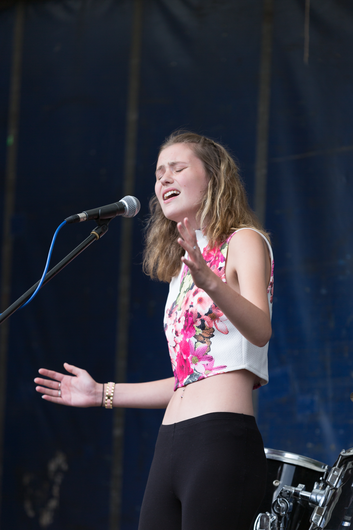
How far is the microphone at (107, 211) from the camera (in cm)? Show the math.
Opposite edges: (66, 222), (138, 199)
True size across the view ~ 19.5 cm
Size in the image = sqrt((138 - 66)**2 + (222 - 199)**2) = 76 px
Focal length ~ 2420 px
Distance from the camera = focal length * true size / size in the image = 2420 * 19.5 / 76 = 620.9 cm
